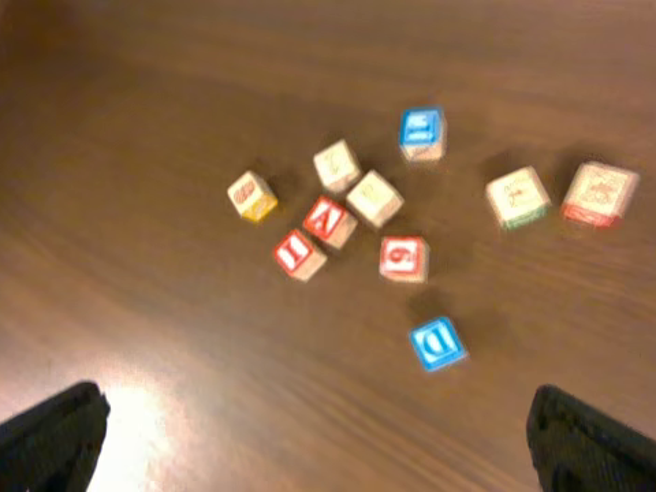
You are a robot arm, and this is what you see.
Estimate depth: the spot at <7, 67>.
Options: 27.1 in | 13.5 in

27.1 in

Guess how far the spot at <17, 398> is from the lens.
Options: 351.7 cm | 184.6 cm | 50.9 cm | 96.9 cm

50.9 cm

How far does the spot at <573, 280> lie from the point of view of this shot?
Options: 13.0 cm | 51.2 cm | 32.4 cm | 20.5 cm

32.4 cm

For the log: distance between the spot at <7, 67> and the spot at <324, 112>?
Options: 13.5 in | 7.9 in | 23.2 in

23.2 in

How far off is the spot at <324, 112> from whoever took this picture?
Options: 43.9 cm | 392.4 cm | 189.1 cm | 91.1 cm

43.9 cm

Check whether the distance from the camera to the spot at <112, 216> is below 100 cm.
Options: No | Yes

Yes

